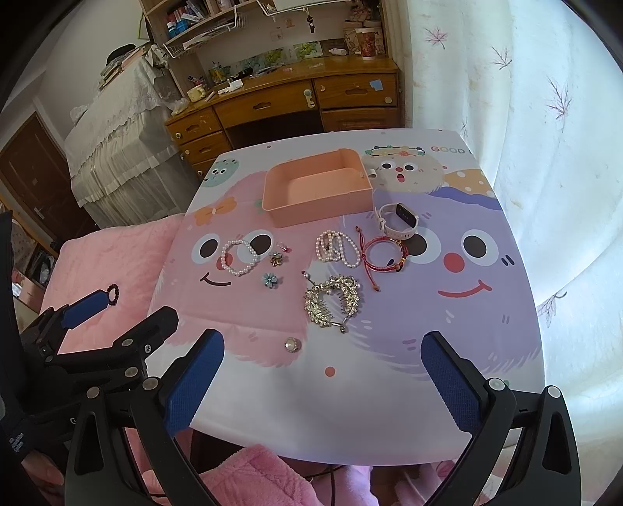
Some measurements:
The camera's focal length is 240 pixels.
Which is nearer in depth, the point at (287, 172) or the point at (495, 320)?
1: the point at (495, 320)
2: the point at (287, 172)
1

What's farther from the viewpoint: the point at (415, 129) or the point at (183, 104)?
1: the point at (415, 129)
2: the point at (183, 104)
2

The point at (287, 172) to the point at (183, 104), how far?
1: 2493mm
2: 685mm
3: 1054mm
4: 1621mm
3

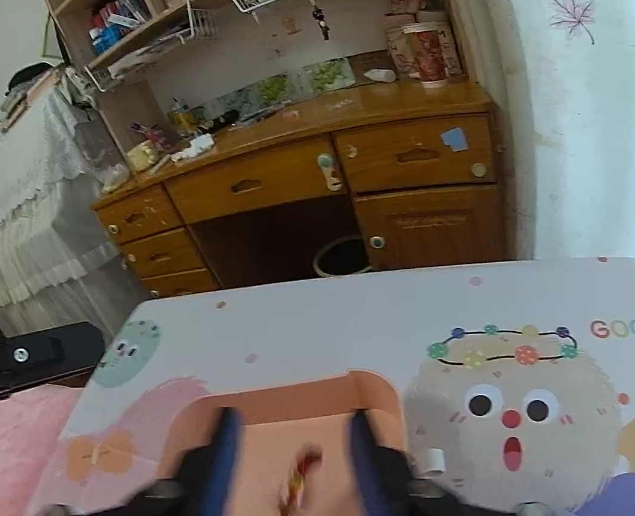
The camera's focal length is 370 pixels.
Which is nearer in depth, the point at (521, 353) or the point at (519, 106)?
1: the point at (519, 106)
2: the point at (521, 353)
2

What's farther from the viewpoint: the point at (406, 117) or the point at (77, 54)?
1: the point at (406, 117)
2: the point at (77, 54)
2

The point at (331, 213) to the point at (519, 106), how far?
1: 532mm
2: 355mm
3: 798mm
3

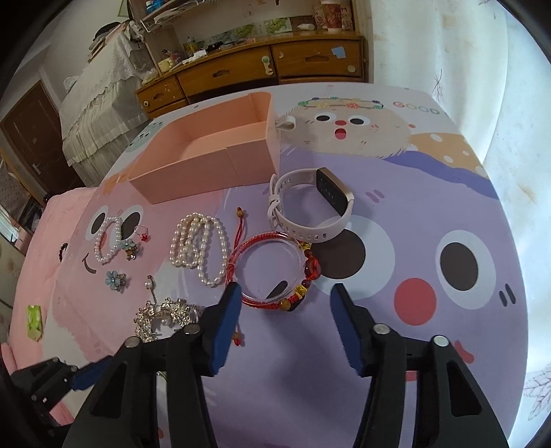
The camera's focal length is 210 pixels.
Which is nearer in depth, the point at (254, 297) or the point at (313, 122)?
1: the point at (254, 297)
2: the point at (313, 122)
1

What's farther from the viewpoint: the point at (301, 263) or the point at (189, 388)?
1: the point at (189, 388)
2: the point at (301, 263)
2

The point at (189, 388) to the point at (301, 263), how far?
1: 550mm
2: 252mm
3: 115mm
3

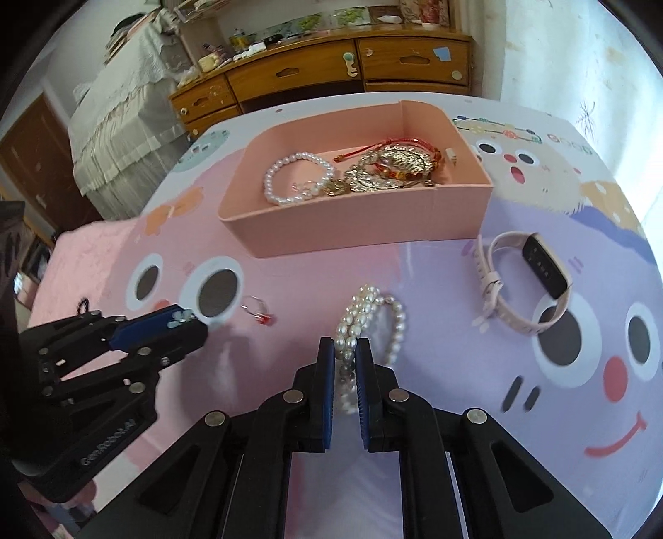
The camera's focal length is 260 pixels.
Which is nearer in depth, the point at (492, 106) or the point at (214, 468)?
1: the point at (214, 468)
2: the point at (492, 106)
1

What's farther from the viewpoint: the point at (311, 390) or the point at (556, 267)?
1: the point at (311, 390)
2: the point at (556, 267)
2

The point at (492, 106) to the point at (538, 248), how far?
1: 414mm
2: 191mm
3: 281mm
3

